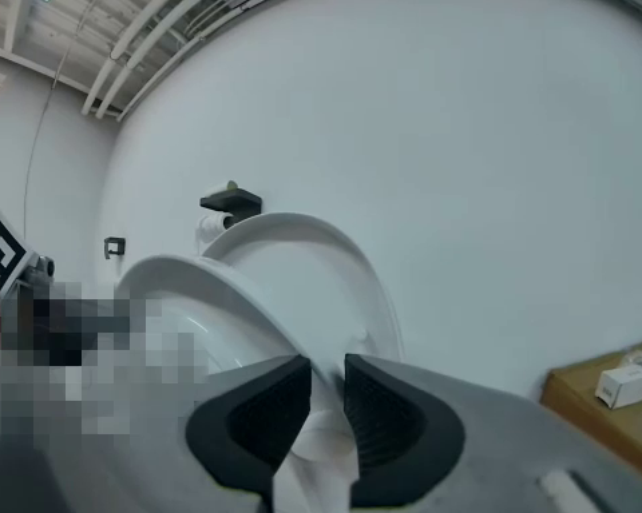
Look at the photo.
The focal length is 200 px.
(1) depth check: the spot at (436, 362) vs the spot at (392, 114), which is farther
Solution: the spot at (392, 114)
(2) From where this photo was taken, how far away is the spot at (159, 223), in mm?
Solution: 792 mm
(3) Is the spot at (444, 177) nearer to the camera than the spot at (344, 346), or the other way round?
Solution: the spot at (344, 346)
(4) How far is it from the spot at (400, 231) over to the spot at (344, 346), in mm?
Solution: 281 mm
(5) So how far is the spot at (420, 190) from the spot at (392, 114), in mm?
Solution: 224 mm
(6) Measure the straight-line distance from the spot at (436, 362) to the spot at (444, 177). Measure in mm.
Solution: 404 mm
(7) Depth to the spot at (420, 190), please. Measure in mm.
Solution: 404 mm
